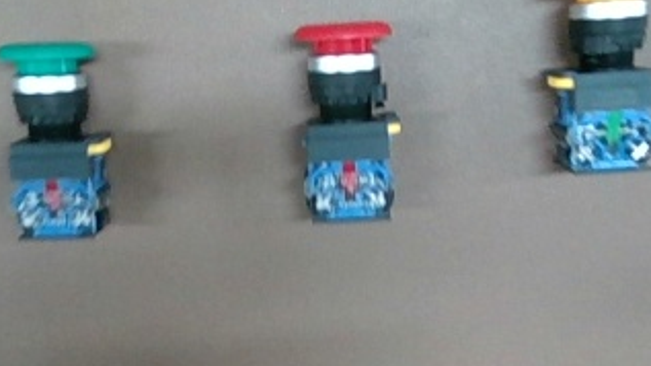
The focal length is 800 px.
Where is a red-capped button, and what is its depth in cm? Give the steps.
Pixel: (331, 38)
Edges: (301, 41), (389, 35)
Apparent size = sqrt((389 - 301)^2 + (41 - 35)^2) = 88 px
Actual size: about 3.4 cm
Depth = focal length * actual size / apparent size = 800 * 3.4 / 88 = 30.9 cm
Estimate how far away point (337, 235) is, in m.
0.352
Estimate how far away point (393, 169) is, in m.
0.344
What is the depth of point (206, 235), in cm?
35.3
